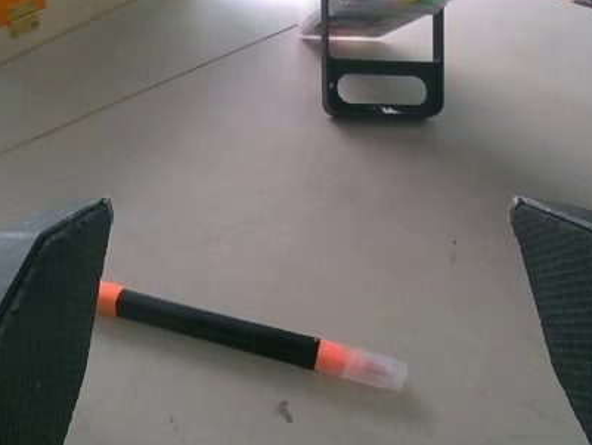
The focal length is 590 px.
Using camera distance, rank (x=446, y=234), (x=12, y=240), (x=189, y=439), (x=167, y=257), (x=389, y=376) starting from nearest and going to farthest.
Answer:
(x=12, y=240), (x=189, y=439), (x=389, y=376), (x=167, y=257), (x=446, y=234)

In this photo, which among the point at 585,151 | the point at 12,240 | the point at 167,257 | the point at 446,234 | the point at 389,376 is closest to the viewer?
the point at 12,240

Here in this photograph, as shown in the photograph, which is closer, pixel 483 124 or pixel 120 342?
pixel 120 342

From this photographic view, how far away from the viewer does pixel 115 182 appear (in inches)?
11.17

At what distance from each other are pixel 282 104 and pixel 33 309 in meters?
0.315

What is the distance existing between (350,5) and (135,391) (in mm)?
257

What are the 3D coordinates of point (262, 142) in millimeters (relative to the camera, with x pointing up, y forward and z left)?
(46, 332, 20)

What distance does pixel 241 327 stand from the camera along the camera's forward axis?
0.715ft

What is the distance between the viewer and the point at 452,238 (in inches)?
11.28

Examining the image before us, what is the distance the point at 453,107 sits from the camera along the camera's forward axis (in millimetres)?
398

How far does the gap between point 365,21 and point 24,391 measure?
0.359 m

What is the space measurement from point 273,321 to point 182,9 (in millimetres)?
333

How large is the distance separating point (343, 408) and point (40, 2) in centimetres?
32.3

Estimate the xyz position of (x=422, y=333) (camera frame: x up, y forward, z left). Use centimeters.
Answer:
(-4.4, 23.7, -5.0)

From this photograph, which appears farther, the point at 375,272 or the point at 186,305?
the point at 375,272

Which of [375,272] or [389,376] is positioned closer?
[389,376]

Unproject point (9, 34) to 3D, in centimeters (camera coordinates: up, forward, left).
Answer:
(12.0, 35.4, 18.3)

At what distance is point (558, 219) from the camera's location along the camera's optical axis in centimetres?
8.7

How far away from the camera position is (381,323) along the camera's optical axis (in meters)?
0.238

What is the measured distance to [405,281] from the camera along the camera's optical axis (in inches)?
10.19

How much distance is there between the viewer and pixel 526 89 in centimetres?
42.9

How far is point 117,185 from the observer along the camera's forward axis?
0.282 meters

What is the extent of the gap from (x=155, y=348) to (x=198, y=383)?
0.022 meters
